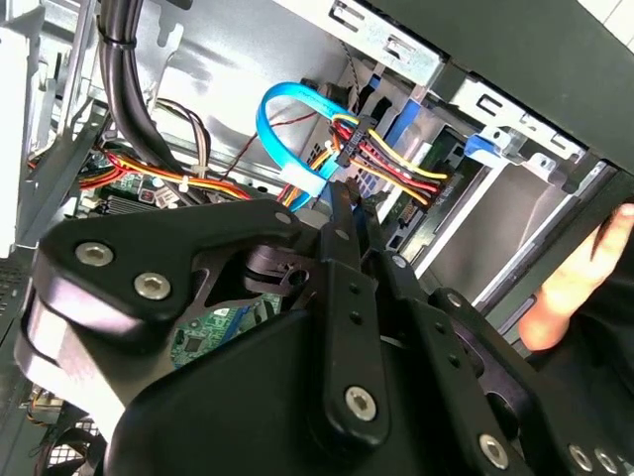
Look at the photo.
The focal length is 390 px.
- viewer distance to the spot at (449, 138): 184 millimeters
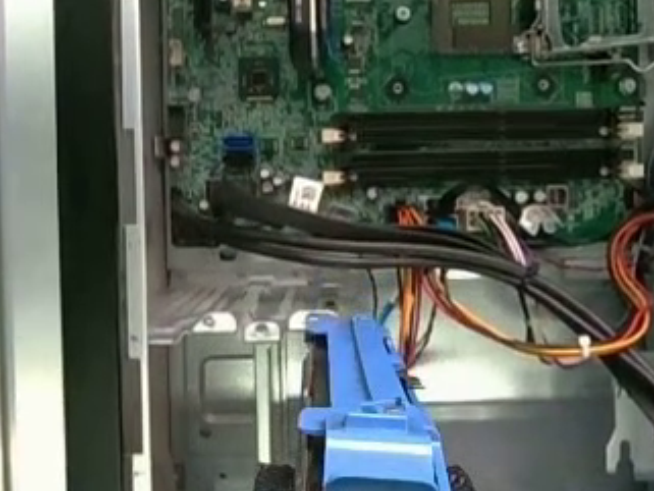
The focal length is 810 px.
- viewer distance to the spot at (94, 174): 259 millimeters
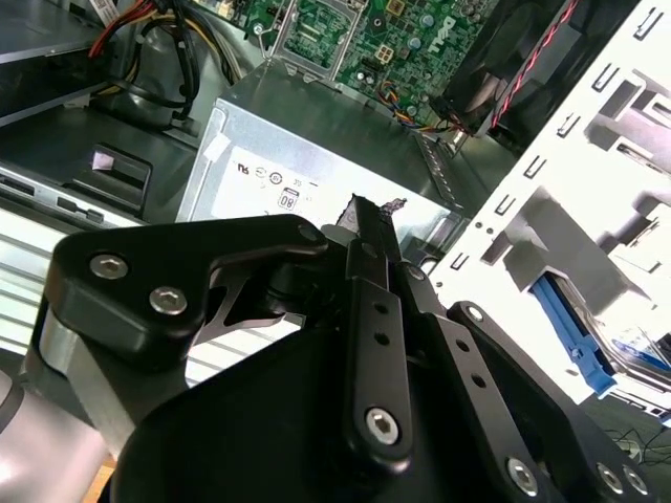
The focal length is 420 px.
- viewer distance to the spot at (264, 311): 107 millimeters
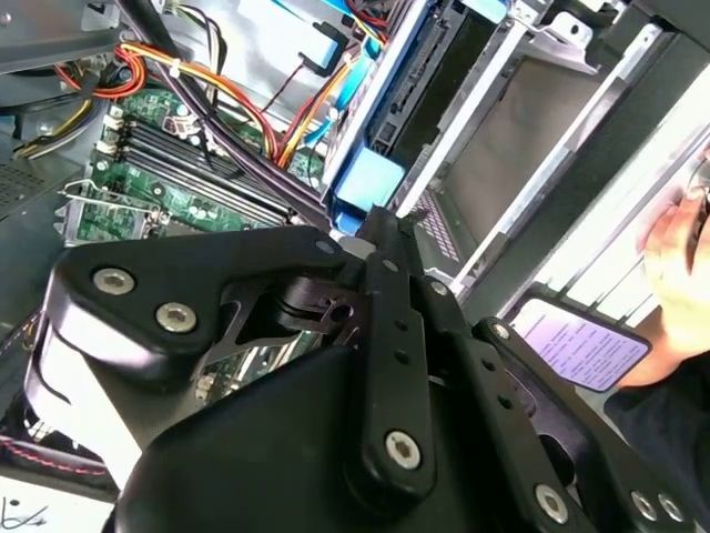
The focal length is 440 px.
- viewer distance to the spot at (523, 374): 109 millimeters
